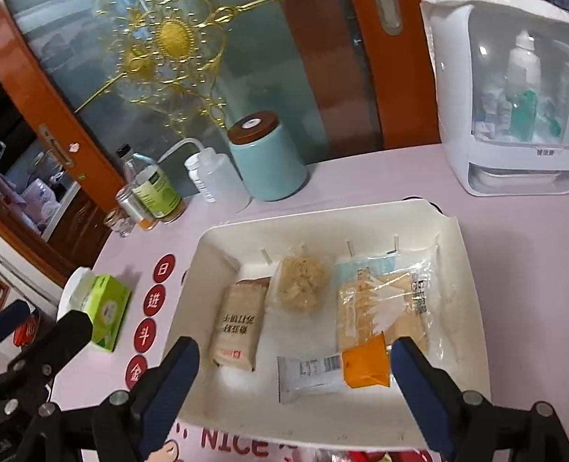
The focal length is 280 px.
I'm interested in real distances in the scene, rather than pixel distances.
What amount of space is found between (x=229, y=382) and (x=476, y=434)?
31.8cm

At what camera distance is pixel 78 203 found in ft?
4.083

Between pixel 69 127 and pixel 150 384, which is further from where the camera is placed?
pixel 69 127

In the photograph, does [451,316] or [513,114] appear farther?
[513,114]

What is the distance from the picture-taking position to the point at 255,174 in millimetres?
465

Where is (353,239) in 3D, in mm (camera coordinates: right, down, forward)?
(85, 10, 343)

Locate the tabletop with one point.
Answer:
[547, 314]

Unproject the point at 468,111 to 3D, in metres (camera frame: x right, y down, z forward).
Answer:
(0.217, -0.151, 0.265)

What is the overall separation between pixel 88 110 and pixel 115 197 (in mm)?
262

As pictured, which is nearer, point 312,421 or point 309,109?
point 312,421

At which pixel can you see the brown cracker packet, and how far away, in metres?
(237, 328), 0.339 metres

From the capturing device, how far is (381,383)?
0.226 metres

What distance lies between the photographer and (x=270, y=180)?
47.0 cm

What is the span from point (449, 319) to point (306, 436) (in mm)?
189

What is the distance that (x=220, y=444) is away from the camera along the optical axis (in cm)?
25.7

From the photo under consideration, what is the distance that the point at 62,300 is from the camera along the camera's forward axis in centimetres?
38.2

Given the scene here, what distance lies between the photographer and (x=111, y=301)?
0.431 meters

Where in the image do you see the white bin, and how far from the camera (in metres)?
(464, 268), 0.223 metres

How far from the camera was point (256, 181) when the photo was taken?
0.476 m

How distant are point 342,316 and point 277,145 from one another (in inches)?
10.96
